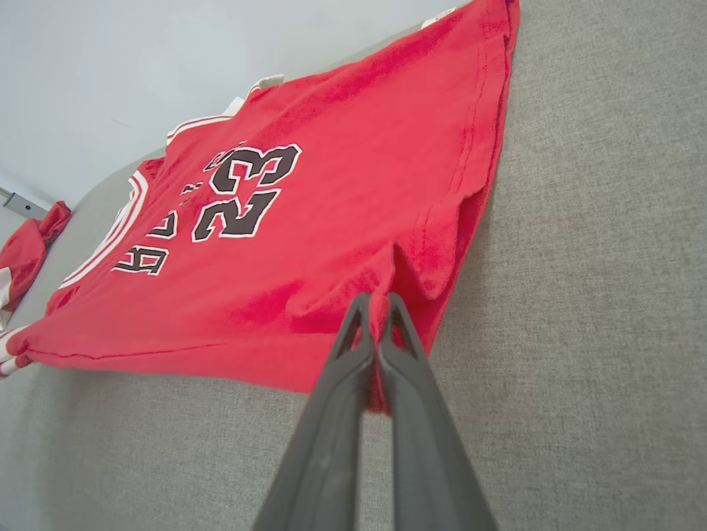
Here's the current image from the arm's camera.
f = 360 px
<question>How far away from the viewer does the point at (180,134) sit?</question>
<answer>430 millimetres.</answer>
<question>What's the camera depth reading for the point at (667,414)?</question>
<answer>92 millimetres.</answer>
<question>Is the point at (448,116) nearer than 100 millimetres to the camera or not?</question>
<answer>No.</answer>
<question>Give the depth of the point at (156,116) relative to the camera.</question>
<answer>702 millimetres.</answer>
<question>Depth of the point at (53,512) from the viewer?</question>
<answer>232 millimetres.</answer>
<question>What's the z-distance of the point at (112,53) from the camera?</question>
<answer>618 millimetres.</answer>
